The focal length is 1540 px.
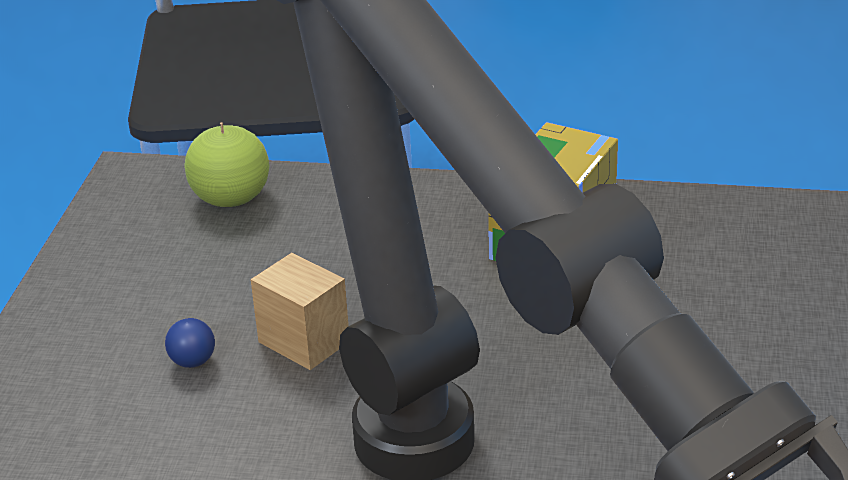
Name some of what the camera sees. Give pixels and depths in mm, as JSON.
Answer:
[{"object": "block", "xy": [300, 310], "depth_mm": 1202}]

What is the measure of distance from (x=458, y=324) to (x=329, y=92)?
0.198 meters

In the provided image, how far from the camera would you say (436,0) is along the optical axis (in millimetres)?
3647

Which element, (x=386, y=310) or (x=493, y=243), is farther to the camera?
(x=493, y=243)

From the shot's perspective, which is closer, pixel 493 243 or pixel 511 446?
pixel 511 446

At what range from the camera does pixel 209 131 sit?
4.634 ft

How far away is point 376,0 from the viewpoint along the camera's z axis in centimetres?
94.4

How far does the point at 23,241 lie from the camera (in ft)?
9.423

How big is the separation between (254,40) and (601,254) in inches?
66.27

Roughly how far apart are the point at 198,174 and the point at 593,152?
357 mm

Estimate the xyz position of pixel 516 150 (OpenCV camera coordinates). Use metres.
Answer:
(0.055, -0.054, 0.922)

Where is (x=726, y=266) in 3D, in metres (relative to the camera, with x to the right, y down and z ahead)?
(0.261, 0.023, 1.328)

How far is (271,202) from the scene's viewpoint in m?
1.438

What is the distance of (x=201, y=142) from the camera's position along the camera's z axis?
4.600 ft

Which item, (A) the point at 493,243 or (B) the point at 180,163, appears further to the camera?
(B) the point at 180,163

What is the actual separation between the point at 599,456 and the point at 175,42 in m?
1.550

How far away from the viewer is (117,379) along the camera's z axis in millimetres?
1232

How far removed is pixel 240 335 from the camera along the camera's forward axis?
1274 millimetres
